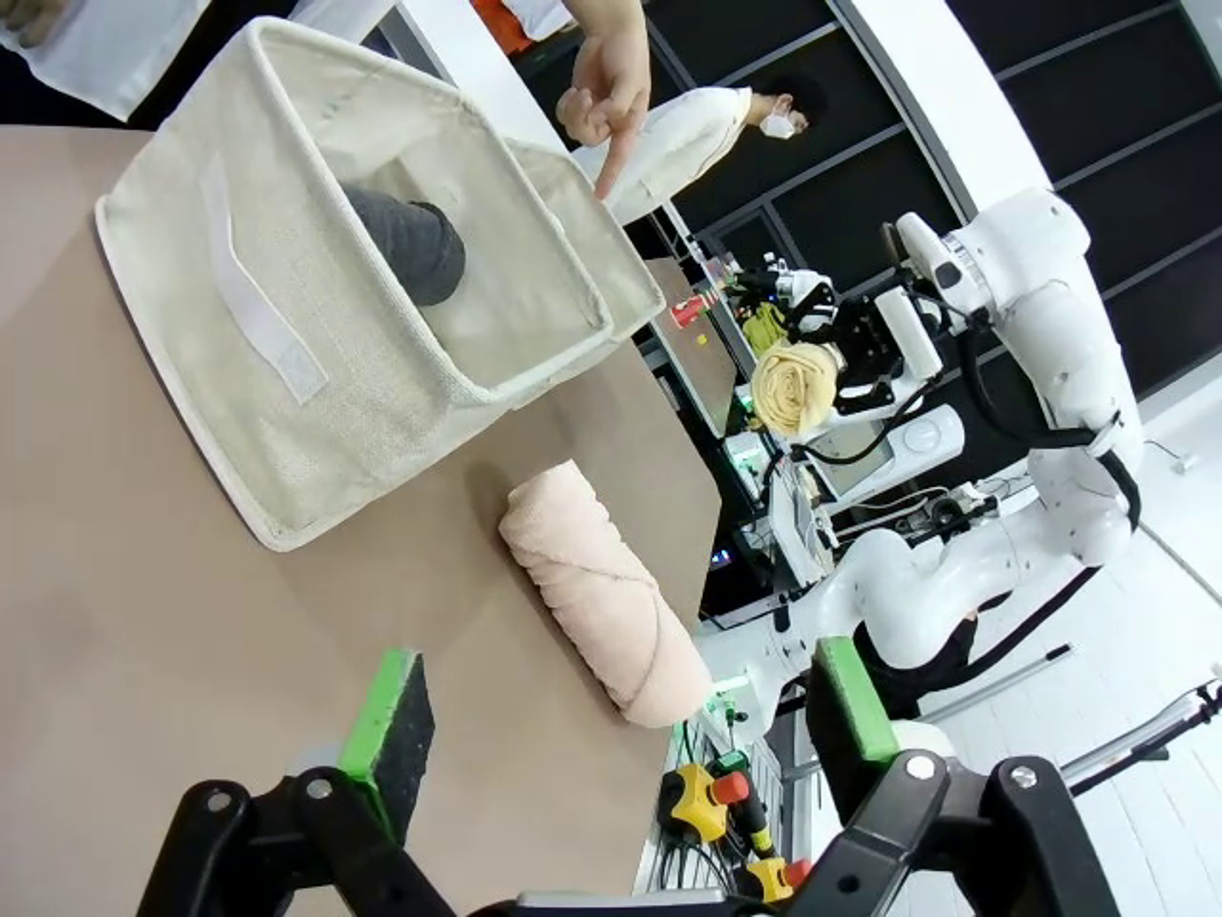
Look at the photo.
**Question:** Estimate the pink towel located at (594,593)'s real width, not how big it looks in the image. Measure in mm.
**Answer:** Around 75 mm

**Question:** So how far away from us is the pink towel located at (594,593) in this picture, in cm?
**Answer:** Around 48.2 cm

